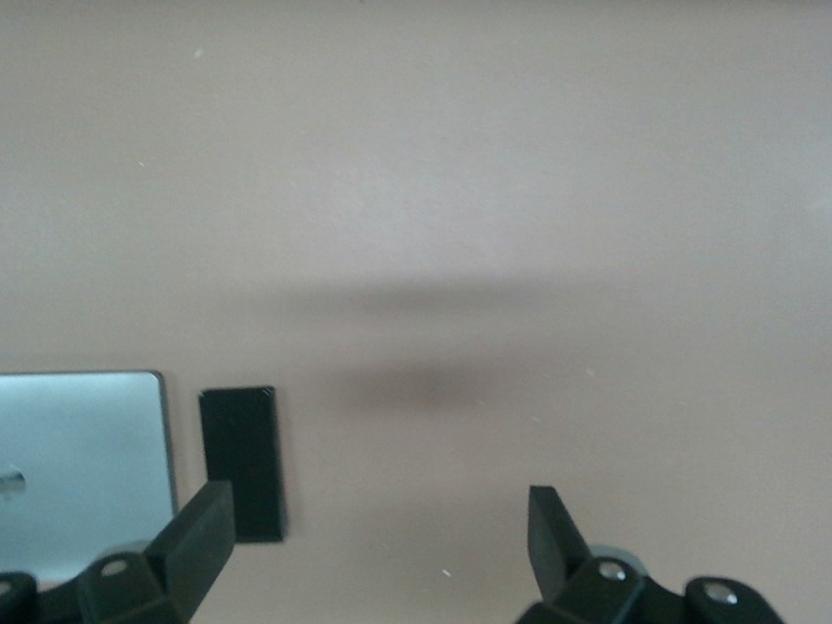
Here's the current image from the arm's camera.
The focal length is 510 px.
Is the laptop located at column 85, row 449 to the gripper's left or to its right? Left
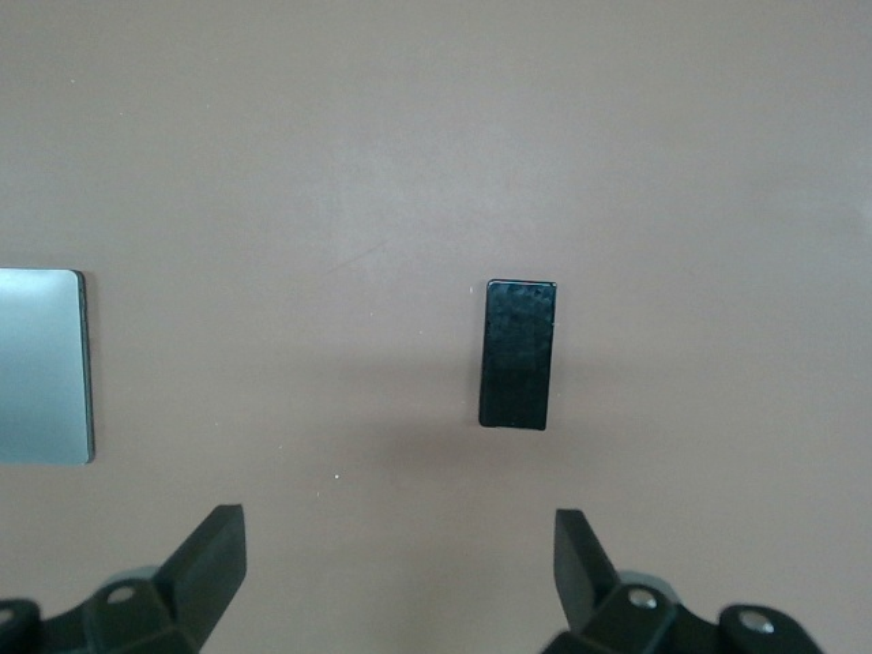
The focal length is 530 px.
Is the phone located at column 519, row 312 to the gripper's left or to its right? Right
